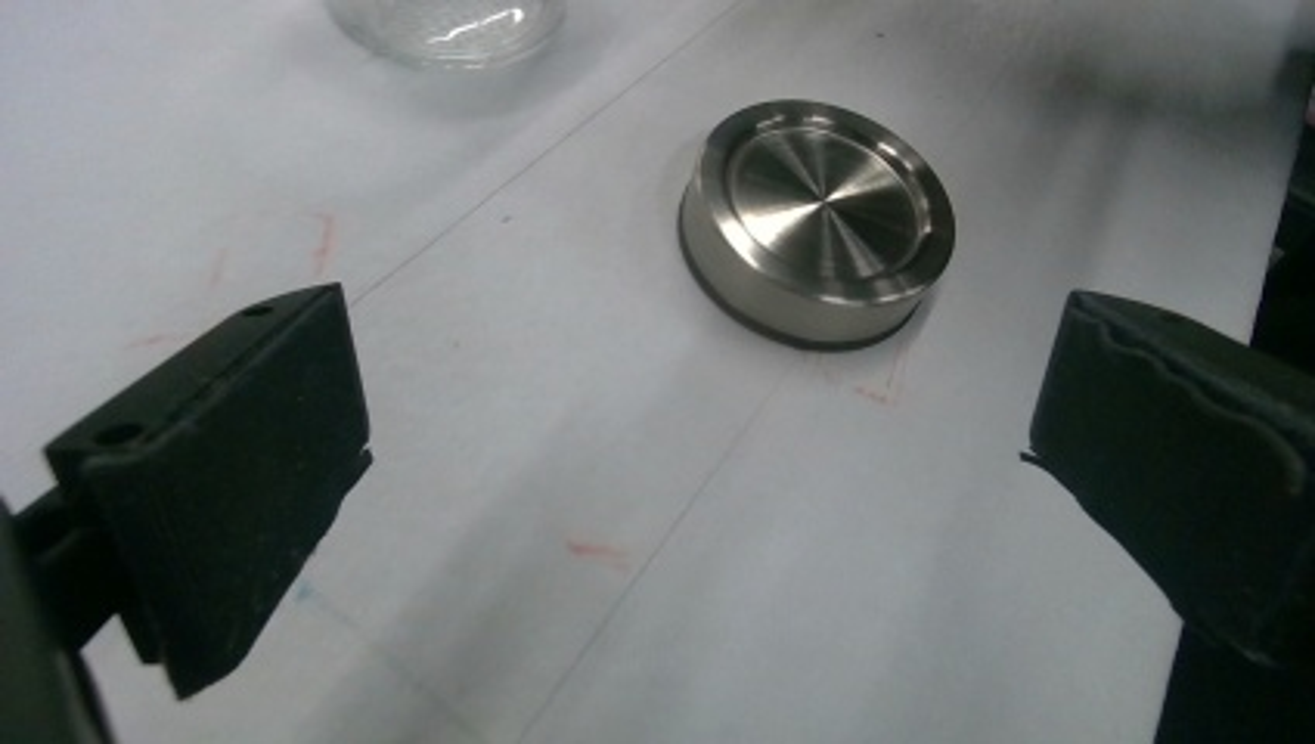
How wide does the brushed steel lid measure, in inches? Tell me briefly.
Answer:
The real-world width of the brushed steel lid is close to 2.7 inches.
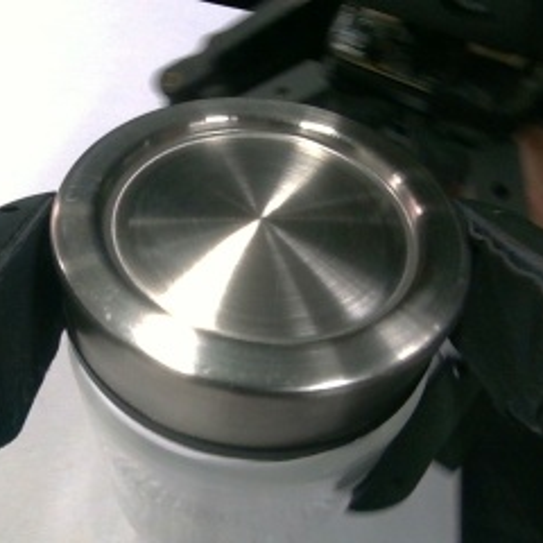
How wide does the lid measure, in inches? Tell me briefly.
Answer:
The real-world width of the lid is close to 2.6 inches.
